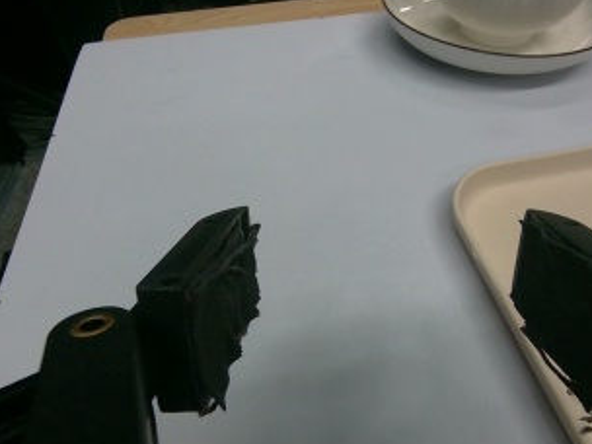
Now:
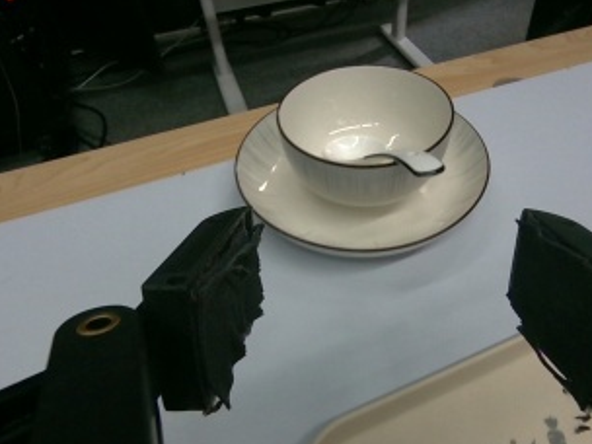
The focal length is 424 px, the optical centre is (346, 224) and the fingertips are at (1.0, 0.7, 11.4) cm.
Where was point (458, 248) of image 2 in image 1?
[587, 84]
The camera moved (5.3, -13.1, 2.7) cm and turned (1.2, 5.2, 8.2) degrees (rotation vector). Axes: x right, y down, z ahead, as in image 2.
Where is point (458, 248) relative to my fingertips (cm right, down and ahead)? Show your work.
In image 1: (587, 84)
Lens distortion: small
With the camera's turn undone = (587, 84) rotated by (-1.2, -5.2, -8.2) degrees = (517, 71)
Shift in y = 71 − 248 = -177 px
Pixels from centre = 71 − 224 = -153 px
Depth = (focal length × move down − pixels from centre × move ahead) ÷ shift = (424 × (-13.1) − (-153) × 2.7) ÷ (-177) = (-5554.4 − (-413.1)) ÷ (-177) = -5141.3 ÷ (-177) = 29.0 cm
Right of the camera = (x − centre x) × depth ÷ focal length = (458 − 346) × 29.0 ÷ 424 = 7.7 cm
Down from the camera = (y − centre y) × depth ÷ focal length = (248 − 224) × 29.0 ÷ 424 = 1.6 cm
From the fingertips = (right, down, depth) − fingertips = (7.7, 1.6, 29.0) − (1.0, 0.7, 11.4) = (6.7, 0.9, 17.6) cm
Would the fingertips close on that exact spot? no
